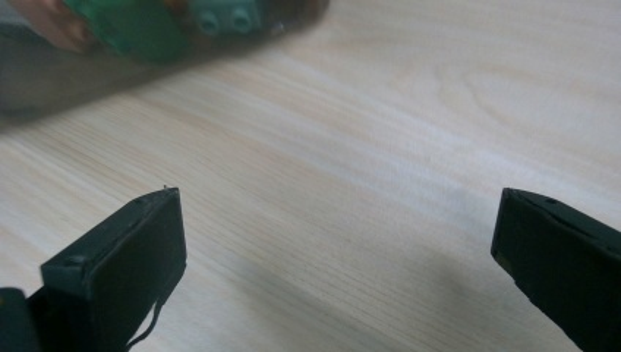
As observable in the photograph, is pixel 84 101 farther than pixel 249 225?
Yes

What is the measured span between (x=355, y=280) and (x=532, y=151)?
0.087m

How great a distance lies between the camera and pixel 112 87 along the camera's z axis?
16.1 centimetres

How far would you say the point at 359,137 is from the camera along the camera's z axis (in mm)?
136

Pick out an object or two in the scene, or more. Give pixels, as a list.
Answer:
- clear plastic bin (66, 66)

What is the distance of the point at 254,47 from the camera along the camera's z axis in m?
0.163

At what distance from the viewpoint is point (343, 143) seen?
13.5cm

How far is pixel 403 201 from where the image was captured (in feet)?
0.401

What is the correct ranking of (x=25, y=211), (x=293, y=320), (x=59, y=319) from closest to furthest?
(x=59, y=319)
(x=293, y=320)
(x=25, y=211)

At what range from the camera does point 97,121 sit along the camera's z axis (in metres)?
0.154

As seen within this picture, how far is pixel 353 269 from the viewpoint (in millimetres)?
114

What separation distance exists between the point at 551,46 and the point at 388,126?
0.282 ft

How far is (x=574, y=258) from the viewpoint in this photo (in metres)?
0.064

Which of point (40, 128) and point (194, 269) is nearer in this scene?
point (194, 269)

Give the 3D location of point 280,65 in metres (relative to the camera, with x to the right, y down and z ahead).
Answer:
(-0.014, -0.054, 0.156)

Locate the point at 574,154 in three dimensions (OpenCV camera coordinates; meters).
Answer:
(0.103, -0.008, 0.123)

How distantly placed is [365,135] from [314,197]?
3.5 centimetres
